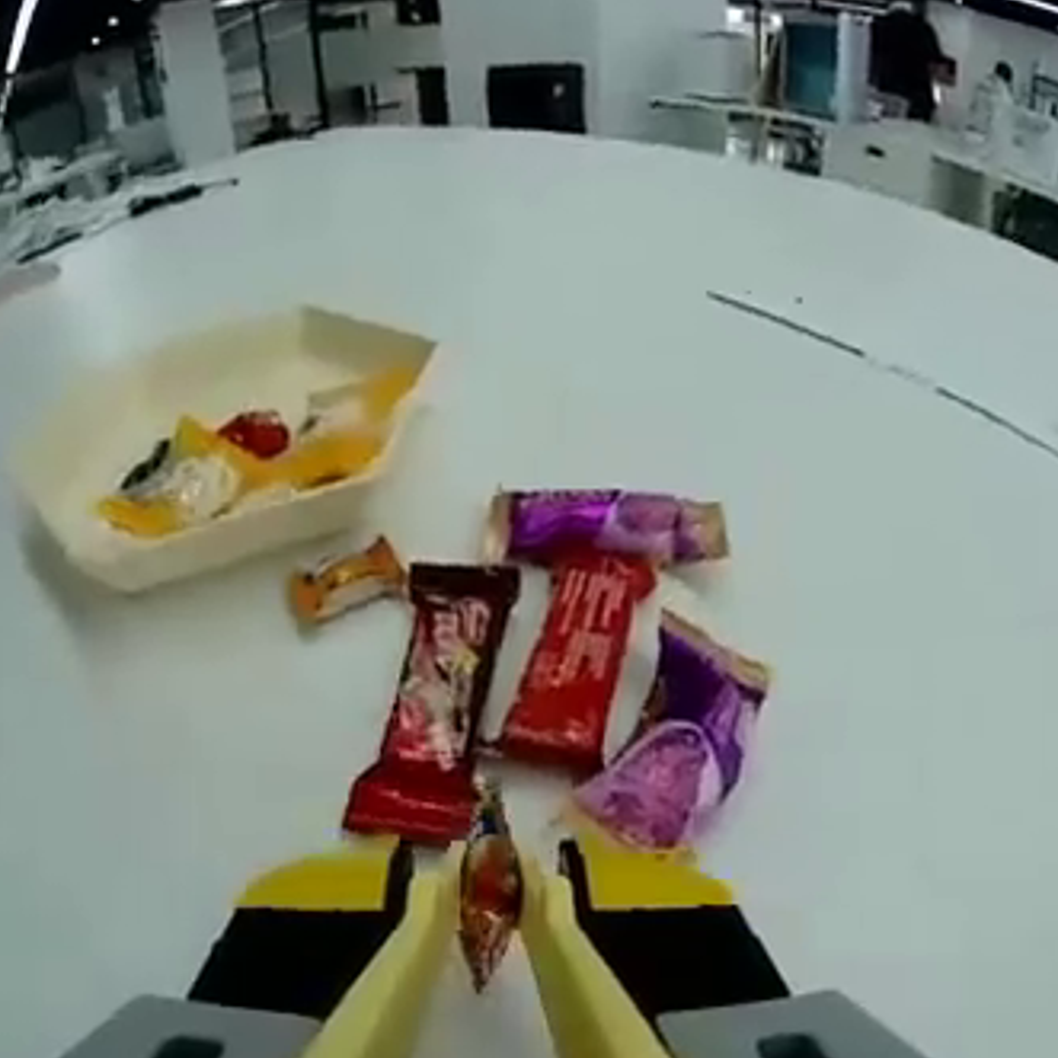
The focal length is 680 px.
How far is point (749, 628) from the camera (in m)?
0.217
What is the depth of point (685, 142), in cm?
272.5
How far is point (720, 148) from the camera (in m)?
2.870
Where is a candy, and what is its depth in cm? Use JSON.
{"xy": [653, 529], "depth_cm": 23.6}
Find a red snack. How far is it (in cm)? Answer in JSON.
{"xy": [554, 723], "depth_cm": 18.2}
